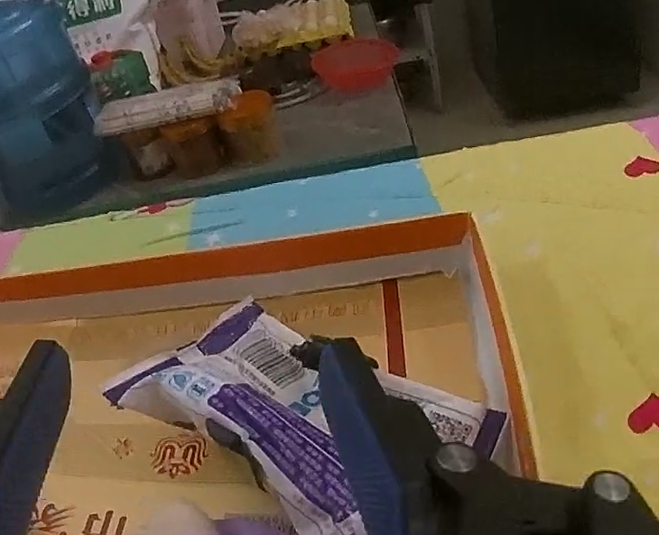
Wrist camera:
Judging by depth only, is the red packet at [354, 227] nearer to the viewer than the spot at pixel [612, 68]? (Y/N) not in this picture
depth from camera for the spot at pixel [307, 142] 91 cm
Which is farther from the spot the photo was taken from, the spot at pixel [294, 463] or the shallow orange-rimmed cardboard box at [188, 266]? the shallow orange-rimmed cardboard box at [188, 266]
